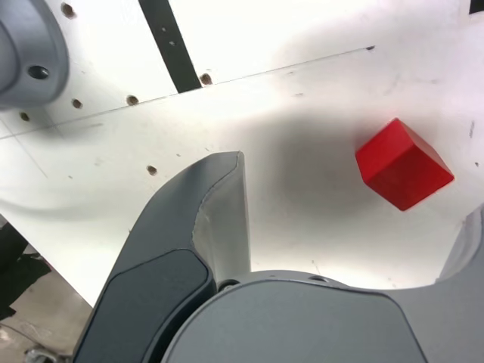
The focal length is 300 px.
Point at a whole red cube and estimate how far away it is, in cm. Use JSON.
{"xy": [401, 166], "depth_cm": 18.8}
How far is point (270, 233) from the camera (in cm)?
30.0
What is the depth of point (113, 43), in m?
0.209
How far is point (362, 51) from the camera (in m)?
0.187
